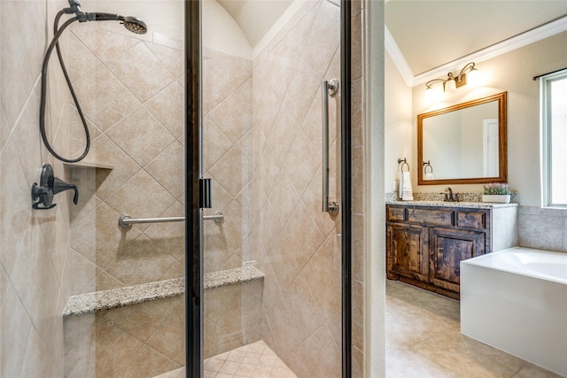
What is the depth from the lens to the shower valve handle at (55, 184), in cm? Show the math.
Edge pixels: (31, 190), (78, 190)
Physical span across the line of sight ≈ 15.3 cm
Apparent span = 78 − 31 = 47 px
Focal length ≈ 260 px
Distance from the camera = focal length × physical span / apparent span = 260 × 15.3 / 47 = 84.6 cm
